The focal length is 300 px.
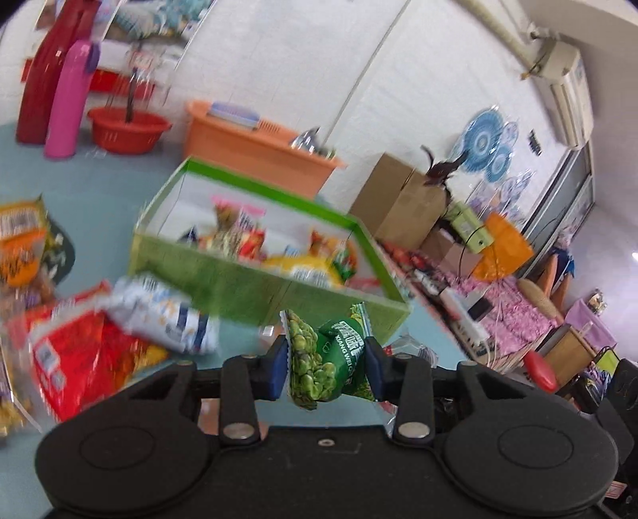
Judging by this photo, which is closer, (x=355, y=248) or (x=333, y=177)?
(x=355, y=248)

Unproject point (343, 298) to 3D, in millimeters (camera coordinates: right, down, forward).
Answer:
(15, 22, 269)

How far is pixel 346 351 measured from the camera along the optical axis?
139 mm

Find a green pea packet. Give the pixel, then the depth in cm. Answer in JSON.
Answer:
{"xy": [319, 371], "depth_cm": 13.0}

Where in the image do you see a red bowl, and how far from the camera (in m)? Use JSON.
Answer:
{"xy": [128, 130], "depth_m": 0.370}

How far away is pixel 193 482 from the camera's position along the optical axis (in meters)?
0.041

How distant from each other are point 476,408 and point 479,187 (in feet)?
4.682

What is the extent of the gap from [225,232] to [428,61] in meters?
0.839

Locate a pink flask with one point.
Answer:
(66, 100)

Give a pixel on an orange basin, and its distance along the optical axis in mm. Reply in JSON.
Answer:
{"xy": [255, 144], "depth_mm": 431}

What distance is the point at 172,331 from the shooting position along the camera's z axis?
17.5 centimetres

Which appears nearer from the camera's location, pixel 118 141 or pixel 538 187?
pixel 118 141

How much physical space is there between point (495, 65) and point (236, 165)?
1.062 m

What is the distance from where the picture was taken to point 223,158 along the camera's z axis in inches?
17.24

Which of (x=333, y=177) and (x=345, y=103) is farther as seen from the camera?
(x=333, y=177)

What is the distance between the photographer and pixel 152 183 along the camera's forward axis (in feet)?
1.264

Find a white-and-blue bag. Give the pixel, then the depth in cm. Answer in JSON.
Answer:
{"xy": [160, 319], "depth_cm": 17.1}

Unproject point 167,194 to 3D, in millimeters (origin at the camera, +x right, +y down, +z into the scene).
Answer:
(-173, -86, 280)

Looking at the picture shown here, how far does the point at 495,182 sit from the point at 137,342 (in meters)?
1.559

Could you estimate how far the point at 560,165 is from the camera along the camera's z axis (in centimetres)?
154.4

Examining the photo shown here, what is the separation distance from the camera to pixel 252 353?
24.7 cm

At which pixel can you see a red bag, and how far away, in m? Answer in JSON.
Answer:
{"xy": [80, 359], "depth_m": 0.130}

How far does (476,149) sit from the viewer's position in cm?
105.6
